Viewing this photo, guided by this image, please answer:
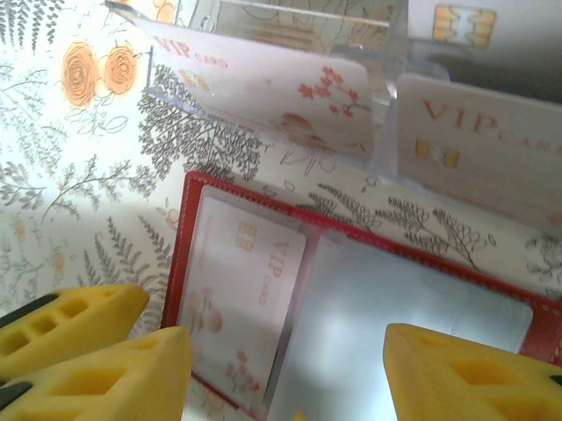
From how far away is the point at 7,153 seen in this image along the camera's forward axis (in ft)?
0.881

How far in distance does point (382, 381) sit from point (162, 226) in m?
0.131

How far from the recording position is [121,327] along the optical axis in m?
0.164

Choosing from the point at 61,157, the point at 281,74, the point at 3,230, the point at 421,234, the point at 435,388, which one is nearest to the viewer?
the point at 435,388

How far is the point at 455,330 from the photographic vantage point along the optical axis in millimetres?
118

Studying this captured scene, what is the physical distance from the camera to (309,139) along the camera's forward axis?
4.97 inches

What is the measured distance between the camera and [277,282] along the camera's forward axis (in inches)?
5.98

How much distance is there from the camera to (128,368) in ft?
0.227

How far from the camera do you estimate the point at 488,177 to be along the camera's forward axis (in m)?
0.090

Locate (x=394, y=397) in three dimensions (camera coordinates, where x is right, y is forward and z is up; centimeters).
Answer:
(2.9, 8.7, -4.8)

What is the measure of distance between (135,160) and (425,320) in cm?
16.7

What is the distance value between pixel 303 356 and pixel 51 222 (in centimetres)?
20.9

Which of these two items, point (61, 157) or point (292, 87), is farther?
point (61, 157)

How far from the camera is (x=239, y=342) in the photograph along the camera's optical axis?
6.47 inches

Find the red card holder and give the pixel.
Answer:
(189, 230)

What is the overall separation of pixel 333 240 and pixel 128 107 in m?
0.139

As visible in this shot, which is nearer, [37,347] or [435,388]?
[435,388]

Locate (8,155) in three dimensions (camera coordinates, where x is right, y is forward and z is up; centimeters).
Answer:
(-21.9, 26.9, 4.3)
